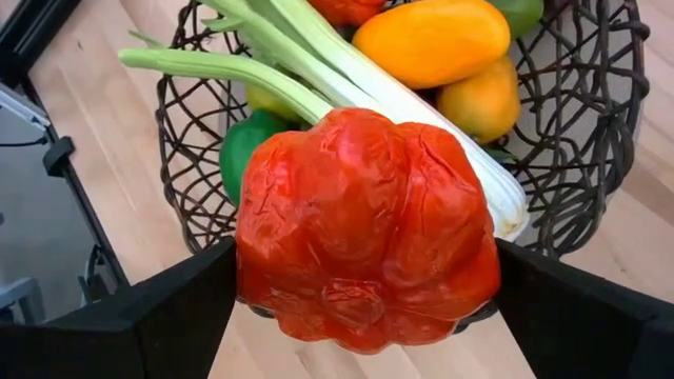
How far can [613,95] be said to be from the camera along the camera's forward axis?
254 millimetres

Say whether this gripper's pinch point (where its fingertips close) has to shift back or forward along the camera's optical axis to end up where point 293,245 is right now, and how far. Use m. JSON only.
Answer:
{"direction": "back", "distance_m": 0.025}

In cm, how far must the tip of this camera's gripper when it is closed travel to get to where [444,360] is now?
22.5

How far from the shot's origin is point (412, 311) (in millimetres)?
90

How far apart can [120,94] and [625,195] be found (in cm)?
55.1

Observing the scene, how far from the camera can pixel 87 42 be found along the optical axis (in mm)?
481

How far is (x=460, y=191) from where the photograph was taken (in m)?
0.081

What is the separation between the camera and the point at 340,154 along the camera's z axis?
0.081m

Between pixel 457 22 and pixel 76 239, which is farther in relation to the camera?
pixel 76 239

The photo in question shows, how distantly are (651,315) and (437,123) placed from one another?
0.164 m

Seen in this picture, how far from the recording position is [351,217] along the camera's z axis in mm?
77

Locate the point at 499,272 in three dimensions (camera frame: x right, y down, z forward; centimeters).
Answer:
(4.6, 2.2, 9.4)

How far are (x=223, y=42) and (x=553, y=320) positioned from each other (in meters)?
0.406

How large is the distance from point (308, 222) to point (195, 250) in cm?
19.3

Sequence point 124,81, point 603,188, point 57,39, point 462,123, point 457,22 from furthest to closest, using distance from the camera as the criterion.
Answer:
point 57,39 → point 124,81 → point 462,123 → point 457,22 → point 603,188

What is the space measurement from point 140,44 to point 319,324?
19.13 inches

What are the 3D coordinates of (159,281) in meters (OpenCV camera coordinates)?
(-0.038, 0.019, 0.074)

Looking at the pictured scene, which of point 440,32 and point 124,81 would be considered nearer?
point 440,32

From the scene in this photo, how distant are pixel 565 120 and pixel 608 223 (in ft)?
0.274

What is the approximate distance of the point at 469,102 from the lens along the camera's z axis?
0.224 meters

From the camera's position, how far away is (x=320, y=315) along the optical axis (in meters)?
0.092

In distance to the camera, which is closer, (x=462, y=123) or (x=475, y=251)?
(x=475, y=251)

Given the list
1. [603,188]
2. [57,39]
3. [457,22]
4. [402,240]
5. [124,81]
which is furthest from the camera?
[57,39]

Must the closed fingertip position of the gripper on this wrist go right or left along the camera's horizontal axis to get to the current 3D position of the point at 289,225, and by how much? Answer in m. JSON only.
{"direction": "left", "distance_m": 0.022}

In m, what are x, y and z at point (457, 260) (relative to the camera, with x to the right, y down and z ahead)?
(0.030, 0.016, 0.083)

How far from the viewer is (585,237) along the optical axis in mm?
163

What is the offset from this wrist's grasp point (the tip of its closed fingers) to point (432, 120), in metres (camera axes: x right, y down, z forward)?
(0.050, -0.064, 0.102)
